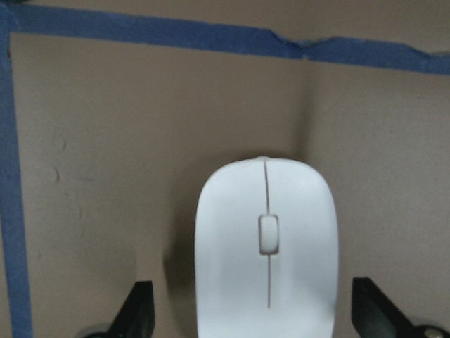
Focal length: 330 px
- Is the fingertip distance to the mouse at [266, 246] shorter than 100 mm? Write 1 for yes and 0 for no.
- 1
